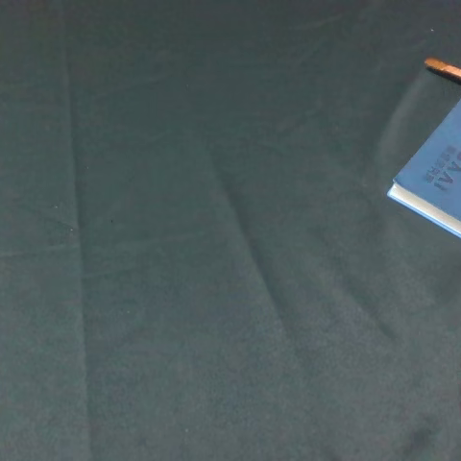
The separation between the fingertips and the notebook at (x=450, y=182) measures 35.7 centimeters.
